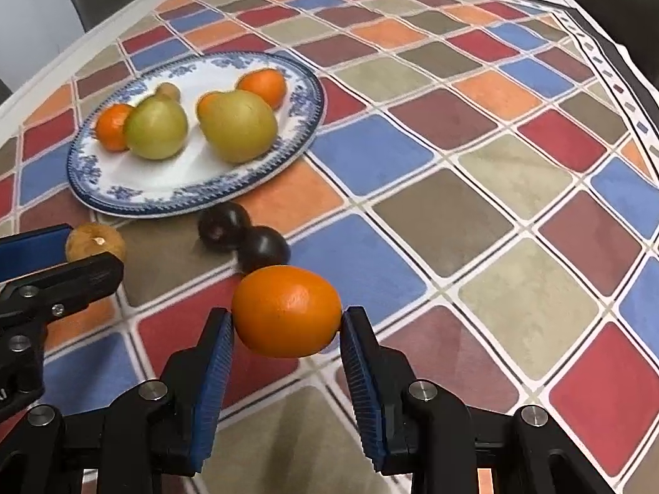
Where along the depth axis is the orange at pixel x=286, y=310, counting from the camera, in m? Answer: around 0.108 meters
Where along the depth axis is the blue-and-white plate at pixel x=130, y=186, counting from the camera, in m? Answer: around 0.256 meters
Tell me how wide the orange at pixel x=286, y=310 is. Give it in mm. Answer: around 33 millimeters
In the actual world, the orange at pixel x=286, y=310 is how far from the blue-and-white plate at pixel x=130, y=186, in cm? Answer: around 19.1 centimeters
